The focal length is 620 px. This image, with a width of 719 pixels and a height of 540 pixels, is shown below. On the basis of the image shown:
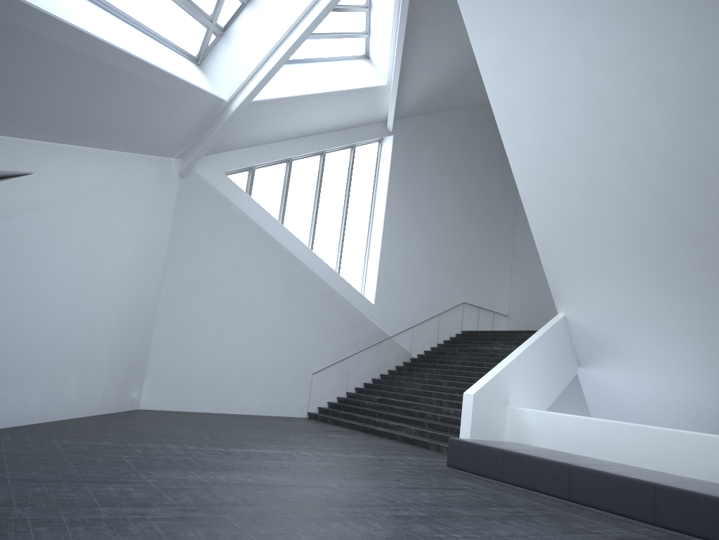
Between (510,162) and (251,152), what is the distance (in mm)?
6885

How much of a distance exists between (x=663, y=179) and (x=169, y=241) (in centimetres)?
1077

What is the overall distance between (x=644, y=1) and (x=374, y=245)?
1256cm

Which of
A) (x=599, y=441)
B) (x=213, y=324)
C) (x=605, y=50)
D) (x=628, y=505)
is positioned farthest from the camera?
(x=213, y=324)

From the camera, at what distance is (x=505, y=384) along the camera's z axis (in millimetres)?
13826

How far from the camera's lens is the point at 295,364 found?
58.3ft

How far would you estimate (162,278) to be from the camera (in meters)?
14.8

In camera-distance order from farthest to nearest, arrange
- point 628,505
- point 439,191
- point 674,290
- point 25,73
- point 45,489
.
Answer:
point 439,191, point 674,290, point 25,73, point 628,505, point 45,489

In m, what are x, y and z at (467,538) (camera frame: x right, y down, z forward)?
(0.97, 2.42, 5.62)

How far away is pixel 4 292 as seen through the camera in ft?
27.8

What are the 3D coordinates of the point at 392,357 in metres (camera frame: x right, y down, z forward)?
(1.12, 2.94, 20.94)

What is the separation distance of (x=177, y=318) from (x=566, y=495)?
10291mm

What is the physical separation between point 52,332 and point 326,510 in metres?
6.10

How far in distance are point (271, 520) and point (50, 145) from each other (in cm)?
709

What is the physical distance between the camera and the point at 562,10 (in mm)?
10558

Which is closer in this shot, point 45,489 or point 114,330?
point 45,489

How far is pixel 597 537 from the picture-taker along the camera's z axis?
6335 millimetres

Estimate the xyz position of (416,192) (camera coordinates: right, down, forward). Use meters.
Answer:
(2.04, -2.76, 22.17)

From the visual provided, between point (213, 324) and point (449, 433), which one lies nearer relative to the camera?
point (449, 433)

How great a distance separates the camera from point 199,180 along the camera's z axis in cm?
1562

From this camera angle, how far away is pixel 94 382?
1169 centimetres

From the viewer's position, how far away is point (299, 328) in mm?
17918

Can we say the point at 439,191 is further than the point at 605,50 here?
Yes
